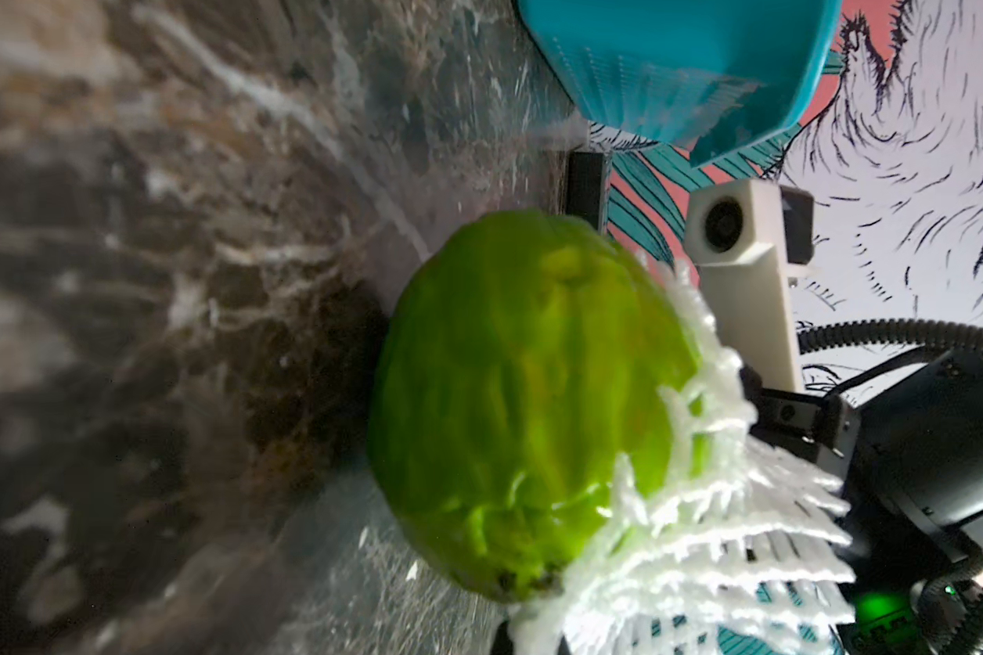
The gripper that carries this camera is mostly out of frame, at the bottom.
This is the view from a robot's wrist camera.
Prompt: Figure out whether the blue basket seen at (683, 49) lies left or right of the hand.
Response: right

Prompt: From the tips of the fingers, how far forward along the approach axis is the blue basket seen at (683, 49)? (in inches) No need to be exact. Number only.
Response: 6

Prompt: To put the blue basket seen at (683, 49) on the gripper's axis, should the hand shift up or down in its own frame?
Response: up

